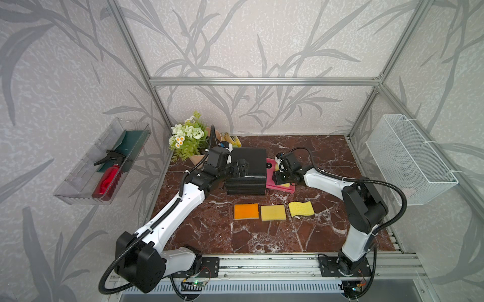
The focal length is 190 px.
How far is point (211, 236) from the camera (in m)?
0.833
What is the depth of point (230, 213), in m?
0.897
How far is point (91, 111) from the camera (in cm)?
64.6
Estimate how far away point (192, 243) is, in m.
0.825
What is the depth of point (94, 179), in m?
0.648
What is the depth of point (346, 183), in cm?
54.0
